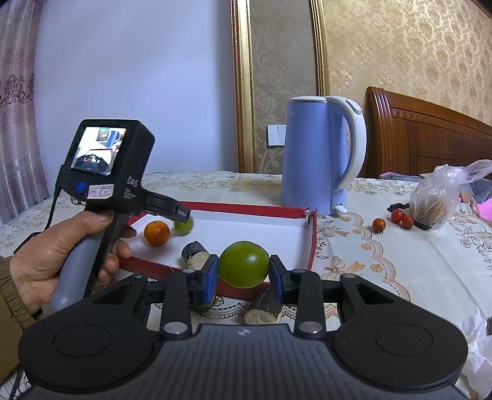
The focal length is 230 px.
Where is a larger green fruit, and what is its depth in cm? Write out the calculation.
Pixel: (243, 264)
Edge pixels: (243, 240), (243, 288)
Size in pixels = 288 - 240 = 48 px
Real size: about 2.9 cm
Distance from the camera = focal length * real size / size in pixels = 230 * 2.9 / 48 = 13.9 cm
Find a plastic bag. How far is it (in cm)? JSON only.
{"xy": [436, 200], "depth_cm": 30.8}
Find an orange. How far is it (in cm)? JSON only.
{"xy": [157, 233], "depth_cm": 34.7}
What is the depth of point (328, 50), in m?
0.844
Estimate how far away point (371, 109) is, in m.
0.910
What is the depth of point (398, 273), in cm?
25.8
